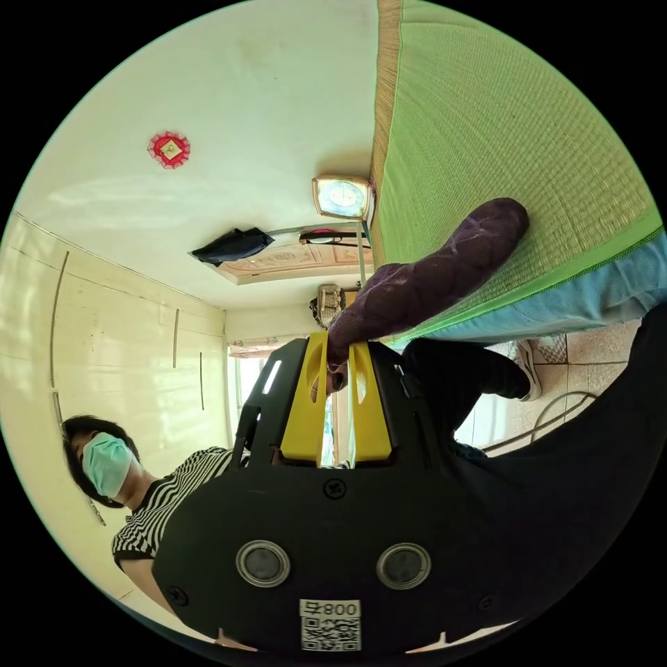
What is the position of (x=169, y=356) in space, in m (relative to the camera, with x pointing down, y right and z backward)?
(0.174, -2.014, -1.854)

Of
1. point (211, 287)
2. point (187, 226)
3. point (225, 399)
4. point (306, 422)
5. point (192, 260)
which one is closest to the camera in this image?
point (306, 422)

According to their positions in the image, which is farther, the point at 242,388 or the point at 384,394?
the point at 242,388

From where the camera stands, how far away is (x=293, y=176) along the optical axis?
77.8cm

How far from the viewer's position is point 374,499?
0.042m

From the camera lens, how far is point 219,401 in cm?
271.7

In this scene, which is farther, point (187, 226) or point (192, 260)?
point (192, 260)

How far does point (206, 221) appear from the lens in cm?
101.3

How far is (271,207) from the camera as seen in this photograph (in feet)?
3.263

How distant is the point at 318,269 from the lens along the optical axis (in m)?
1.937

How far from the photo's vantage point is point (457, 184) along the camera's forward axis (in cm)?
21.0

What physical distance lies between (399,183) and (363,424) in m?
0.667

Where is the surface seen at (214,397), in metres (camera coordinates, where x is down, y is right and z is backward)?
(0.856, -1.875, -2.616)

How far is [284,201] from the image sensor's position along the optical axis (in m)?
0.952

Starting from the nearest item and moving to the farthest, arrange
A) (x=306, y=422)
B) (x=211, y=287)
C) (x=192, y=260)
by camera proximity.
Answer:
(x=306, y=422) → (x=192, y=260) → (x=211, y=287)

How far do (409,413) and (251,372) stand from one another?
10.771 feet

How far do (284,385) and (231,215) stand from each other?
4.635 feet

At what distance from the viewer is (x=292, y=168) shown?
0.725 metres

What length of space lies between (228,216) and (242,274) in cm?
100.9

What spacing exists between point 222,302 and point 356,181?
2.527 metres

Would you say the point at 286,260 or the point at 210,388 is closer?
the point at 286,260

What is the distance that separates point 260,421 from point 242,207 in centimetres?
135.1

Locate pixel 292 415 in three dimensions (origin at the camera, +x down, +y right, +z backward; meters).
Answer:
(0.028, -0.016, -0.071)
